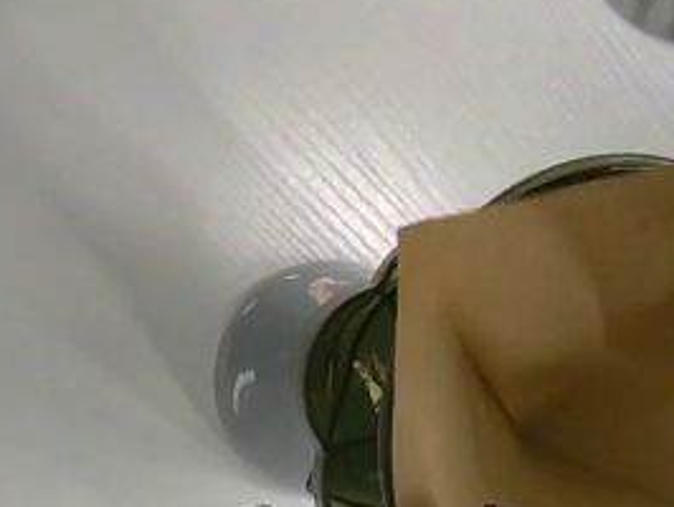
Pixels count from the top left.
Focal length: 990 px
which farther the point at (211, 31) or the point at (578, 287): The point at (211, 31).
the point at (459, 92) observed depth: 404 millimeters.
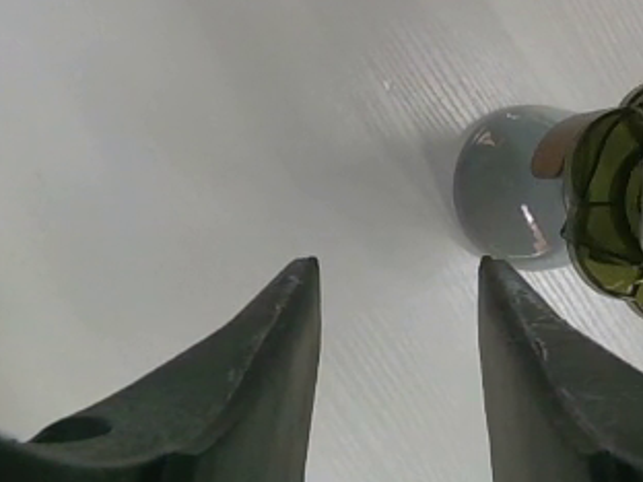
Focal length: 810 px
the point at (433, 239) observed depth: 421 millimeters.
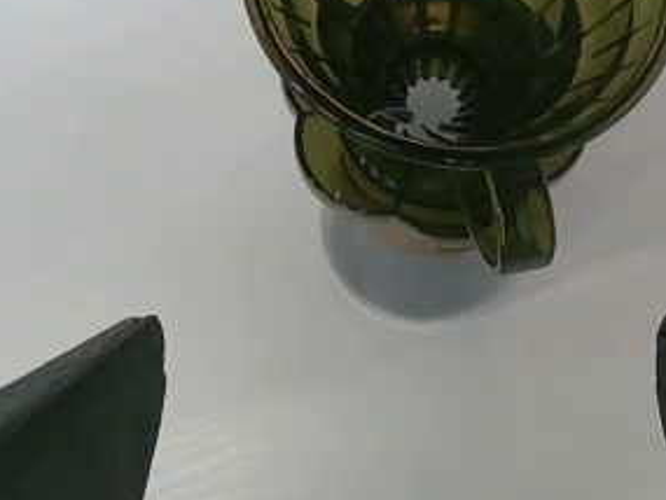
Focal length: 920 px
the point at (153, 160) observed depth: 424 millimeters.
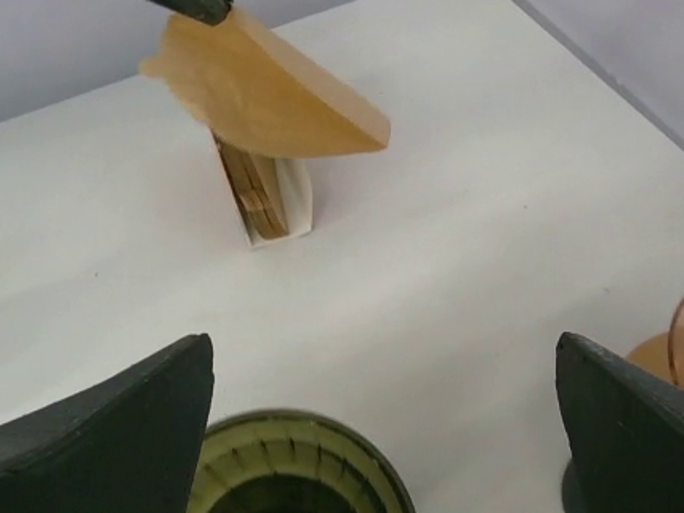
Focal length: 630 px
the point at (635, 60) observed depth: 637 millimeters.
